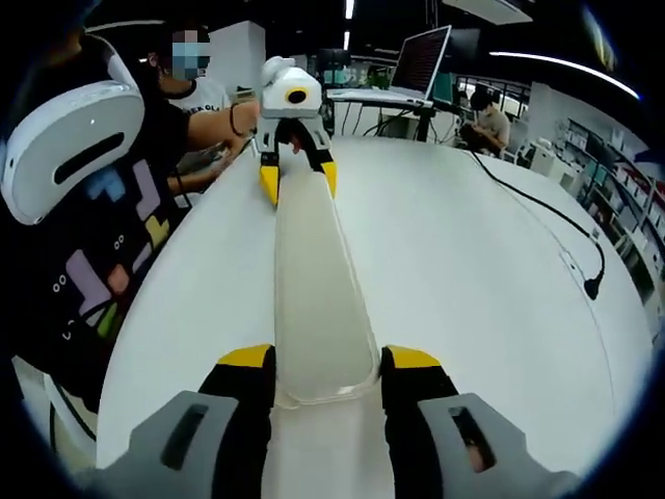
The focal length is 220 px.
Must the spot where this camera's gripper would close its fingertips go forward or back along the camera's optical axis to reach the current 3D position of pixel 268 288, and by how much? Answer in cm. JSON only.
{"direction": "forward", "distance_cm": 4.7}

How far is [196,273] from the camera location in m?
0.18

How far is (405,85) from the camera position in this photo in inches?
19.94

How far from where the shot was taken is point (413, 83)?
1.511 ft

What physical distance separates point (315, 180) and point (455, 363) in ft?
0.74

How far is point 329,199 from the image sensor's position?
0.21 meters

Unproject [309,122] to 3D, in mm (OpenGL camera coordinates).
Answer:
(-30, 180, -274)

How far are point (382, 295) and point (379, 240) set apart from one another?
0.221 feet

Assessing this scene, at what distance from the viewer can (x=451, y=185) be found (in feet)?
1.07

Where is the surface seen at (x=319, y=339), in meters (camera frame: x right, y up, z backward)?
(-0.006, -0.049, -0.111)

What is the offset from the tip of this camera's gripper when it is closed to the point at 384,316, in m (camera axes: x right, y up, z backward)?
(0.030, 0.004, -0.028)

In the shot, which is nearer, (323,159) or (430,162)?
(323,159)

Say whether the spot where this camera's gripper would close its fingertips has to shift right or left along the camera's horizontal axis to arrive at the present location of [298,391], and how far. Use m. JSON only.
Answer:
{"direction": "left", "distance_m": 0.027}

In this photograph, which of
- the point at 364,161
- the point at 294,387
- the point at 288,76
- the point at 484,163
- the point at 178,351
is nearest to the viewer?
the point at 294,387

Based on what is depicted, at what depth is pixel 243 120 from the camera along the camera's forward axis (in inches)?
12.51

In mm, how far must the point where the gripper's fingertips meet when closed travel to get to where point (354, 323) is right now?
17

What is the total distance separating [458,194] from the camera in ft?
1.00

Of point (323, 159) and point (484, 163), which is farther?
point (484, 163)

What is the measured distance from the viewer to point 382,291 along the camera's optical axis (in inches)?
6.81

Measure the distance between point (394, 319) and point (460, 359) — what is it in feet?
0.20

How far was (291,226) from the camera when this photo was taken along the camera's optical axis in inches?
7.05

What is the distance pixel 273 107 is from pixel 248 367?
28.1 cm

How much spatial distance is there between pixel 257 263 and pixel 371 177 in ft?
0.75

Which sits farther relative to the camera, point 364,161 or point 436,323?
point 364,161

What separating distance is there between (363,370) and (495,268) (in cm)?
19.1

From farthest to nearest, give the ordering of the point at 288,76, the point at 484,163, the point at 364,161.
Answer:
the point at 484,163 > the point at 364,161 > the point at 288,76

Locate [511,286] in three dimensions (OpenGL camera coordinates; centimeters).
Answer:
(19.2, -4.0, -16.9)
